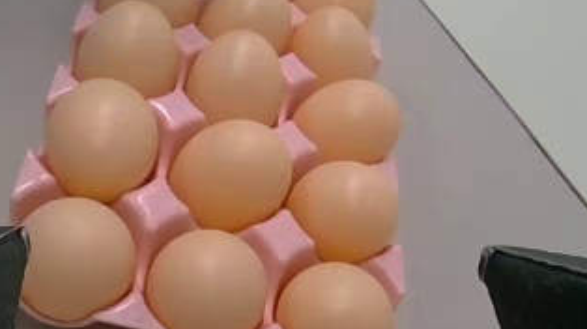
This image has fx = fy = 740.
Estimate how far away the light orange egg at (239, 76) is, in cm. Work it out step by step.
Real size: about 3.6 cm
Endpoints: (190, 75), (283, 78)
Size in the image = sqrt((283 - 190)^2 + (78 - 75)^2) = 93 px
Distance from the camera = focal length * real size / size in the image = 740 * 3.6 / 93 = 28.6 cm
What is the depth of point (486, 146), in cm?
36.0
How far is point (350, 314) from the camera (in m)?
0.223
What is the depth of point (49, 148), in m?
0.244
